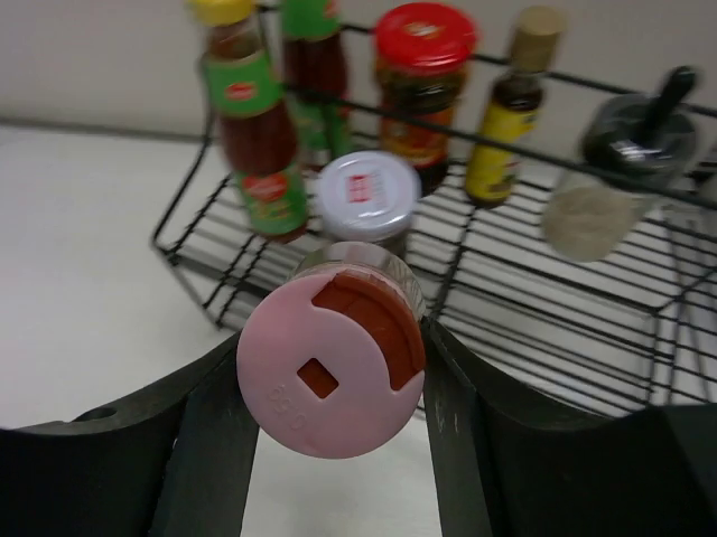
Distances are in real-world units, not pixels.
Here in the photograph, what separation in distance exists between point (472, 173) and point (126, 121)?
1.747 feet

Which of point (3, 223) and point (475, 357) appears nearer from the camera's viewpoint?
point (475, 357)

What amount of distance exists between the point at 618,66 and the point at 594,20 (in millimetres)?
65

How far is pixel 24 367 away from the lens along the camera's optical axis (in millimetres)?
460

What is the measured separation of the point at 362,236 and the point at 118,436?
20.5 cm

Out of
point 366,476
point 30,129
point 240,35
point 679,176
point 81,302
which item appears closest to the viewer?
point 240,35

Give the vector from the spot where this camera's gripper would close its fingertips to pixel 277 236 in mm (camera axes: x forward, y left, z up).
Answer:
(197, 60, 47)

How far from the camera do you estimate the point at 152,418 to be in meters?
0.069

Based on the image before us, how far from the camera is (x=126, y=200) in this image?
1.850 feet

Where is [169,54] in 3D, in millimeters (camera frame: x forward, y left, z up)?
(527, 230, 262)

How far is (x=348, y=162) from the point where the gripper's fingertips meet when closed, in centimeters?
15.2

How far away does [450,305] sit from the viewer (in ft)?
1.580

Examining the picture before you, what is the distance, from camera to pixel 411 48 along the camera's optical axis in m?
0.261

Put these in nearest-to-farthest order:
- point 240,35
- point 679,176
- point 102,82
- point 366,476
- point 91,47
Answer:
point 240,35 → point 679,176 → point 366,476 → point 91,47 → point 102,82

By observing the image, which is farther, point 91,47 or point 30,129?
point 30,129

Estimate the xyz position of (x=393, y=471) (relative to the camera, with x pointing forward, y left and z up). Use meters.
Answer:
(0.403, -0.030, -0.183)

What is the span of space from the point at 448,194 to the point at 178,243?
13.20 inches

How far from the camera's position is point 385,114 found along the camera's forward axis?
28.4cm

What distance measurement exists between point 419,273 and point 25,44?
0.560 metres

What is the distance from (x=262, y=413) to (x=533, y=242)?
474 millimetres

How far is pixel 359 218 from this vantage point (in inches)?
10.06

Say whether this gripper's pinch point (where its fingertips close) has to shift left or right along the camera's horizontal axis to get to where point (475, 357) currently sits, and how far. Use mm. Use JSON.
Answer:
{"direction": "right", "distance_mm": 32}

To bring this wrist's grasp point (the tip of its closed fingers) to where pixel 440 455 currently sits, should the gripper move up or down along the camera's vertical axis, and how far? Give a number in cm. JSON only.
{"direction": "down", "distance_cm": 2.9}

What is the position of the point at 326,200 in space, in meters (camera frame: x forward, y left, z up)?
(0.263, 0.020, 0.042)

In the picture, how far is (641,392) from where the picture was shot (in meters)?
0.433

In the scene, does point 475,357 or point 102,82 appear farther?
point 102,82

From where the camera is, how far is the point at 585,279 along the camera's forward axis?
496mm
